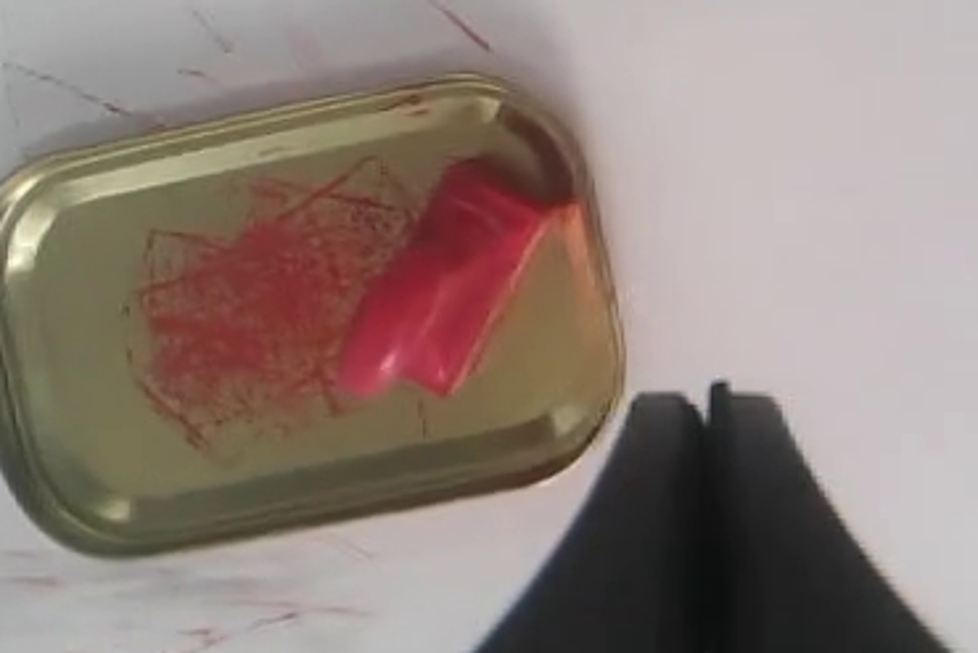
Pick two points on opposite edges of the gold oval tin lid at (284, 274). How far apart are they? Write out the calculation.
Real span ≈ 8.6 cm
Edges: (253, 115), (331, 515)
Span in pixels = √((331 − 253)² + (515 − 115)²) = 408 px
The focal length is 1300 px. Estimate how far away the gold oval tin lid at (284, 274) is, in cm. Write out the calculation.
Distance from the camera = focal length × real span ÷ span in pixels = 1300 × 8.6 ÷ 408 = 27.4 cm
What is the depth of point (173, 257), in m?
0.277
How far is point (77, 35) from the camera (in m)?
0.278
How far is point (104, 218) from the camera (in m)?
0.278
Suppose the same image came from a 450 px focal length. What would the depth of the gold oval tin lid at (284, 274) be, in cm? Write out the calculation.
Distance from the camera = focal length × real span ÷ span in pixels = 450 × 8.6 ÷ 408 = 9.5 cm
